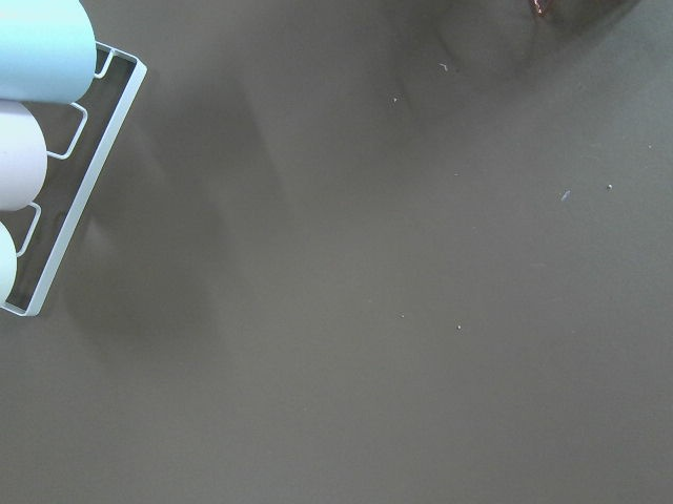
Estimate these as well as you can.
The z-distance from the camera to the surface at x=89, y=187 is 0.40 meters.
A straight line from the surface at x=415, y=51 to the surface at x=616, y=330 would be 0.26 meters long.
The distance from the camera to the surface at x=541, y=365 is 0.36 meters.
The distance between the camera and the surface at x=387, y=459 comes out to 0.36 meters.
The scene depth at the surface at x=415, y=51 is 0.39 meters.
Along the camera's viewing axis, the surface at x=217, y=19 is 0.41 meters out.
